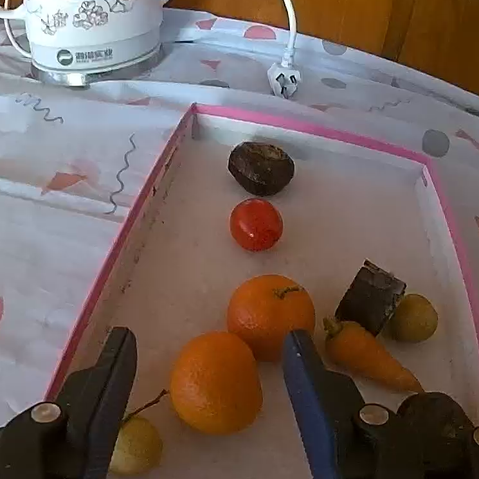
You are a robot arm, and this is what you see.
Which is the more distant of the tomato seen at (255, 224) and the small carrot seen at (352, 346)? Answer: the tomato
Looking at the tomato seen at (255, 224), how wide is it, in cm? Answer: roughly 2.8 cm
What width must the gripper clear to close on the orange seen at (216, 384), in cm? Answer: roughly 3.3 cm
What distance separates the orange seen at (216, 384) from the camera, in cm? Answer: roughly 13.1 cm
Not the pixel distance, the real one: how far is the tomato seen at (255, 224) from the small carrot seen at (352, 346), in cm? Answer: roughly 8.1 cm
